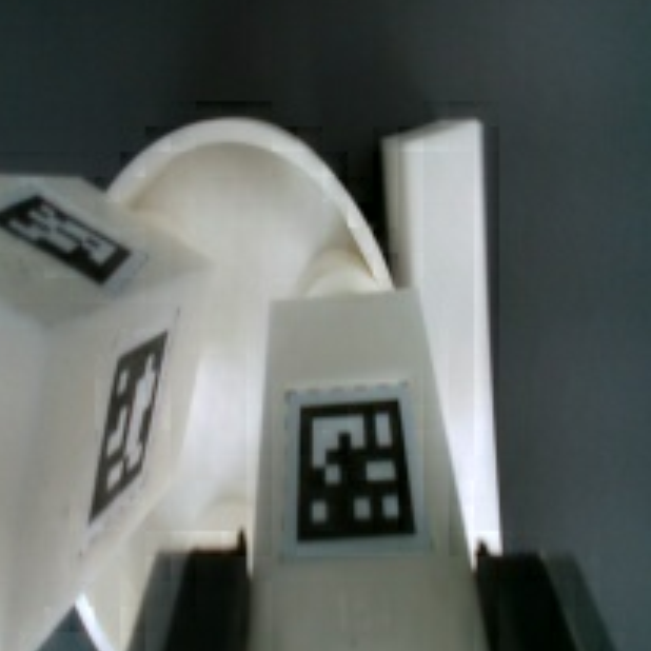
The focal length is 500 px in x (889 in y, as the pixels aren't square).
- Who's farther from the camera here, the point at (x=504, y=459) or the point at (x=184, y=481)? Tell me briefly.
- The point at (x=504, y=459) is the farther one.
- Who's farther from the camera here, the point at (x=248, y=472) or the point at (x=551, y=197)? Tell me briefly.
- The point at (x=551, y=197) is the farther one.
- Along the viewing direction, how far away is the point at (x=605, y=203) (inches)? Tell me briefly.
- The camera is 7 inches from the point at (x=605, y=203).
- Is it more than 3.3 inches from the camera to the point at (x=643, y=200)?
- Yep.
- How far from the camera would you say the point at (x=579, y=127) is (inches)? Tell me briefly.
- 7 inches or so.
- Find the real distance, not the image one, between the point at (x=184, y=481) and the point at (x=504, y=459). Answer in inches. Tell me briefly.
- Just about 4 inches.
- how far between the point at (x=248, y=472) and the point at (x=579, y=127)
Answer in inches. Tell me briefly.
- My estimate is 5 inches.
